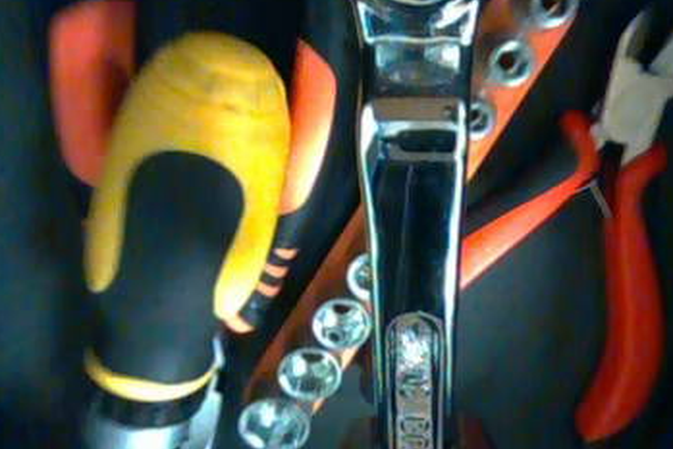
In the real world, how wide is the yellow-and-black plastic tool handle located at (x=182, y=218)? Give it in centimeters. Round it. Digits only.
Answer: 3
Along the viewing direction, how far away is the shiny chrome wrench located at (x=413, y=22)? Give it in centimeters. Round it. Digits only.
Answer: 7
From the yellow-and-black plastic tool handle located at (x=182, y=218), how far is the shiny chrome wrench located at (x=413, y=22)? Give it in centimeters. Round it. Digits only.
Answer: 5
